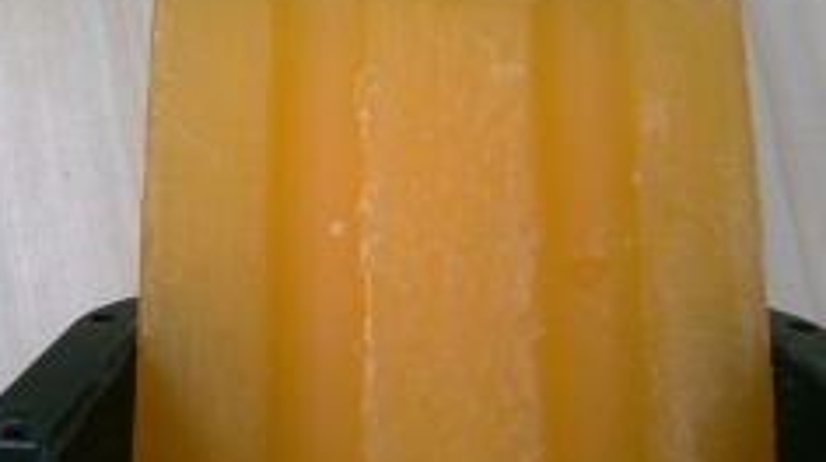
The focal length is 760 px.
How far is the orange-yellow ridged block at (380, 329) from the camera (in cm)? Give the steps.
True size ≈ 6.7 cm
Opposite edges: (141, 329), (764, 329)
Size in pixels = 764 − 141 = 623 px
Distance = focal length × true size ÷ size in pixels = 760 × 6.7 ÷ 623 = 8.2 cm
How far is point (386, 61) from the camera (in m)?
0.084
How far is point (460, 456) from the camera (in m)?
0.078
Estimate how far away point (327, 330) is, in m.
0.081
